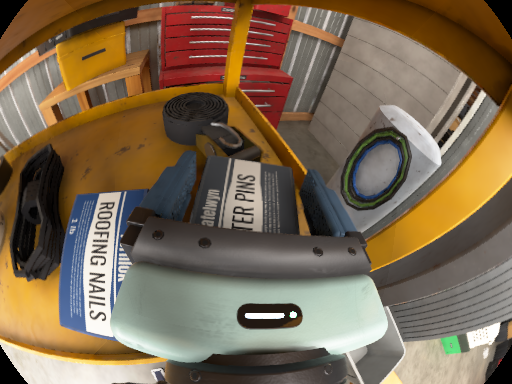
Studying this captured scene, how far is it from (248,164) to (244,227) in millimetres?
64

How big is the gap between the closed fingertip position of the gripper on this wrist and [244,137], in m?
0.111

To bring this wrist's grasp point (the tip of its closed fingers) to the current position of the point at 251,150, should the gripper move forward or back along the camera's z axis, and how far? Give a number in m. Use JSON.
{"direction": "forward", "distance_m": 0.073}

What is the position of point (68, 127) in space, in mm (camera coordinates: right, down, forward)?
(-450, -155, 240)

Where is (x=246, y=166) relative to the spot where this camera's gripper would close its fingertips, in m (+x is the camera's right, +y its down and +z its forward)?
(-0.005, -0.008, 0.012)

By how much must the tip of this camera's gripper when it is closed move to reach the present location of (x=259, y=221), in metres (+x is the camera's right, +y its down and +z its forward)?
(0.007, 0.038, -0.019)

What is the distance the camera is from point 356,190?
744mm

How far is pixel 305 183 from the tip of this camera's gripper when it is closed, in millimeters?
48

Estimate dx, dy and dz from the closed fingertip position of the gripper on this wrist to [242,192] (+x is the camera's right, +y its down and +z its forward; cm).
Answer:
(-0.7, 1.6, -0.6)

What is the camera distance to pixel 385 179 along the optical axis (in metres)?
0.619

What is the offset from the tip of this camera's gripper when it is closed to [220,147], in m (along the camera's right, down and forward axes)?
(-0.042, -0.042, 0.073)

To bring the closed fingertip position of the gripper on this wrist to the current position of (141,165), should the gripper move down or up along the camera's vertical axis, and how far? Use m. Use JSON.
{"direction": "up", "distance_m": 0.023}

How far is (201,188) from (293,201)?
0.256ft

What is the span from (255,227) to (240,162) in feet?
0.217

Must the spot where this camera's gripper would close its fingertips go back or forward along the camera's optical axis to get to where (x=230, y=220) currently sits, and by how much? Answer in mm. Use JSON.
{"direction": "back", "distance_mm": 23}

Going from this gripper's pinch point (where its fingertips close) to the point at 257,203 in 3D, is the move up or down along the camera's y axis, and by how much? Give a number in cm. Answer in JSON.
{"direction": "down", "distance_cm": 2.5}

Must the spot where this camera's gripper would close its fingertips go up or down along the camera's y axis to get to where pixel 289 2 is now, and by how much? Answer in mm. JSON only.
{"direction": "up", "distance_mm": 243}

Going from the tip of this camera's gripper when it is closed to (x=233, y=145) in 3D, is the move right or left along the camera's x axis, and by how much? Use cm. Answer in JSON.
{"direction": "left", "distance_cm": 2.4}

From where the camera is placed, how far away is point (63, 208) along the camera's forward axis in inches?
6.08

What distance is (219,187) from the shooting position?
0.145m
